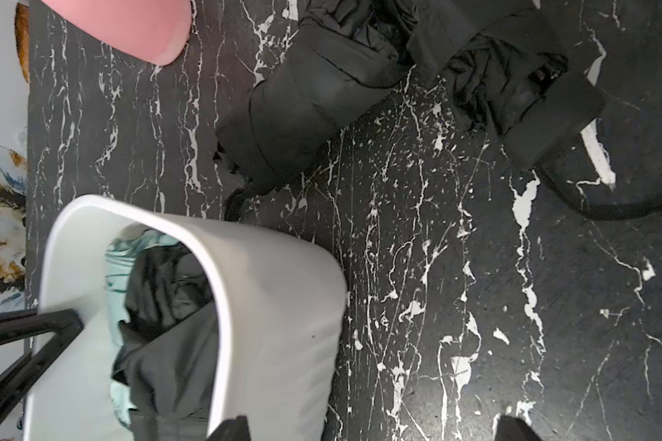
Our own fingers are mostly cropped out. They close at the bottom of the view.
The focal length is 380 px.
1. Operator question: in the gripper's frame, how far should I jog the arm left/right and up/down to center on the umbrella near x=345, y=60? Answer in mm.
19 mm to the left and 66 mm up.
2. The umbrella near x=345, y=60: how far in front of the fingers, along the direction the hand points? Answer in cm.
19.2 cm.
